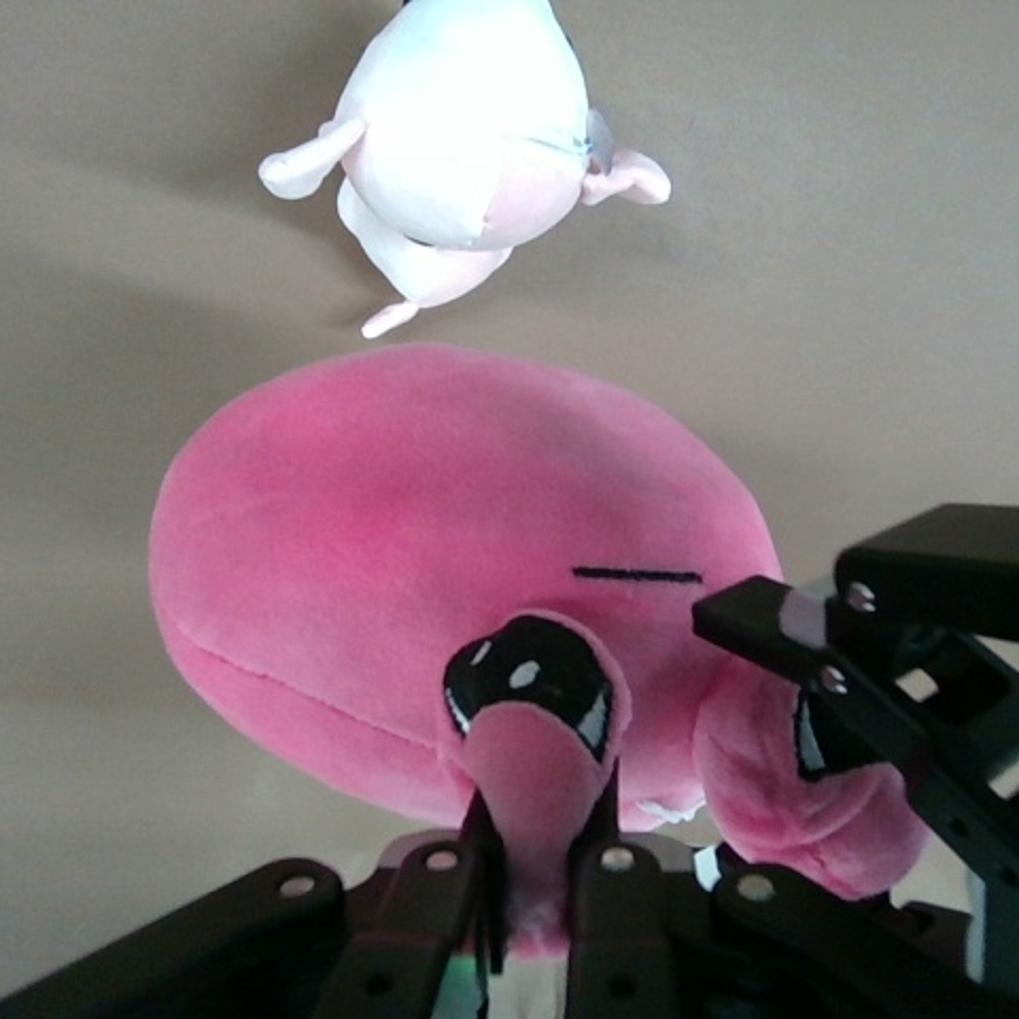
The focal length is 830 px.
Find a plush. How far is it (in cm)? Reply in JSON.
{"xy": [427, 576], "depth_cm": 18.8}
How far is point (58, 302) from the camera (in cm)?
42.0
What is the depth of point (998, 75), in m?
0.546
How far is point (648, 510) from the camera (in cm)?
20.5
